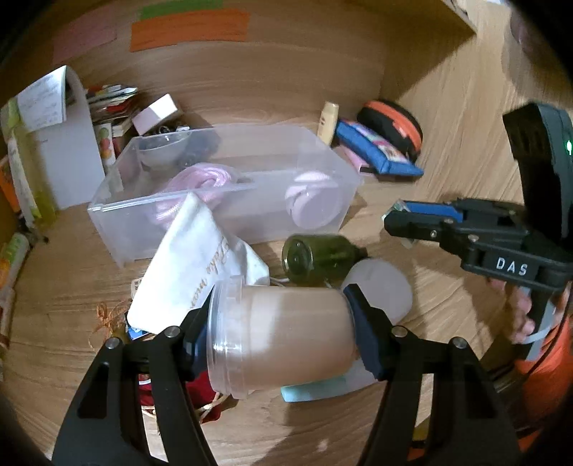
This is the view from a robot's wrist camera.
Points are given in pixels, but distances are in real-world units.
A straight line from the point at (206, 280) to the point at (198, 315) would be 2.1 inches long.
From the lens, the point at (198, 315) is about 3.4 inches away.
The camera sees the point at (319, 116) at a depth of 16.7 inches.
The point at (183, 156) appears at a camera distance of 10.9 inches.
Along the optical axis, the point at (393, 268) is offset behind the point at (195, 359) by 4.6 inches.
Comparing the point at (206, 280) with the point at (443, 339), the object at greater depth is the point at (443, 339).
